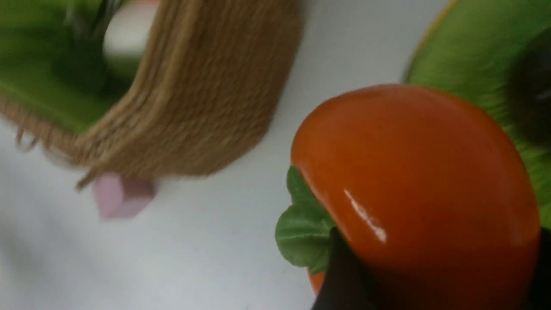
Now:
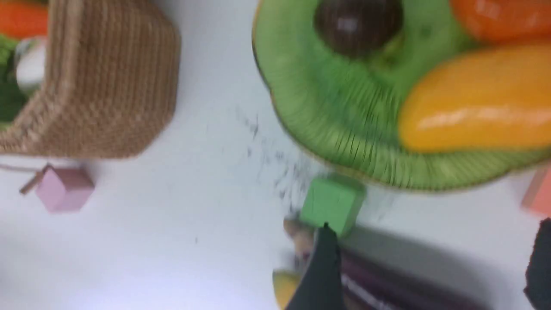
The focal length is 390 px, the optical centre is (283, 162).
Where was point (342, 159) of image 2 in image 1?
hidden
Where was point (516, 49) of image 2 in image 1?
out of view
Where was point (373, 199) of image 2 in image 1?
out of view
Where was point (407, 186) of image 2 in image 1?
out of view
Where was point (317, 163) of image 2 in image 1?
hidden
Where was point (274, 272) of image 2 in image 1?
out of view
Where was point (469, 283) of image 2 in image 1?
out of view
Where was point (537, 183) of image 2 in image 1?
out of view
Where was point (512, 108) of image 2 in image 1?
out of view
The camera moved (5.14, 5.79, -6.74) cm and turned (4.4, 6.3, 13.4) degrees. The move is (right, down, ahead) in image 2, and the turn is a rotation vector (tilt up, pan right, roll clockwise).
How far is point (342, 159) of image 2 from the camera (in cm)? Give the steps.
In image 1: hidden, so can't triangulate
Depth: about 29.6 cm
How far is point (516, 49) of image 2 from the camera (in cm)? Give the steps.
In image 1: out of view, so can't triangulate
Depth: about 23.4 cm
